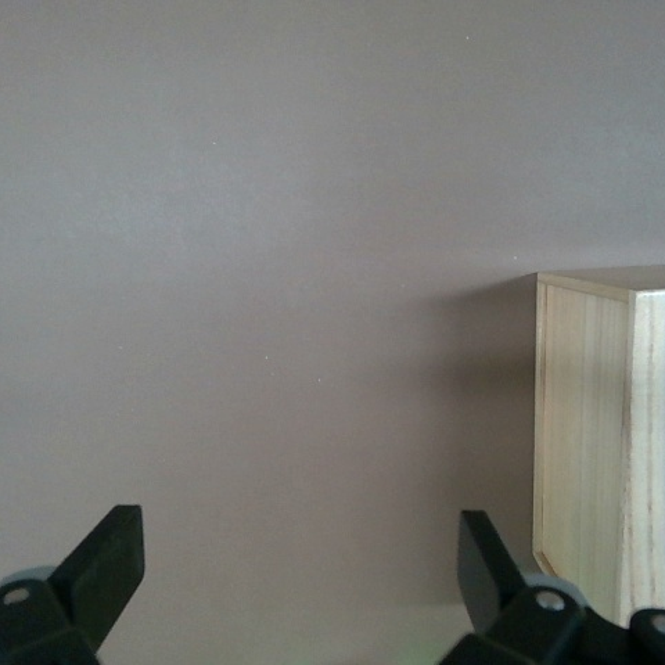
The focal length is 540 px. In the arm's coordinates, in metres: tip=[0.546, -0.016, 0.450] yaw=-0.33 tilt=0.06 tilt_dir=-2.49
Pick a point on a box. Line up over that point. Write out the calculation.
Box: pixel (657, 457)
Going straight down, the gripper lands at: (340, 336)
Error right in the picture ≈ 0.250 m
Error up in the picture ≈ -0.070 m
Picture right, in the arm's axes = (cos(yaw), sin(yaw)) = (cos(-0.33), sin(-0.33)) = (0.946, -0.324)
Picture up, in the arm's axes = (-sin(yaw), cos(yaw)) = (0.324, 0.946)
Move = error right * picture right + error up * picture up = 0.250 * (0.946, -0.324) + (-0.070) * (0.324, 0.946) = (0.214, -0.147) m
Goal = tip + move = (0.546, -0.016) + (0.214, -0.147) = (0.760, -0.163) m
Distance to move = sqrt(0.214^2 + (-0.147)^2) = 0.260 m
Lined up before moving (within 0.02 m)? 0.260 >= 0.02, so no
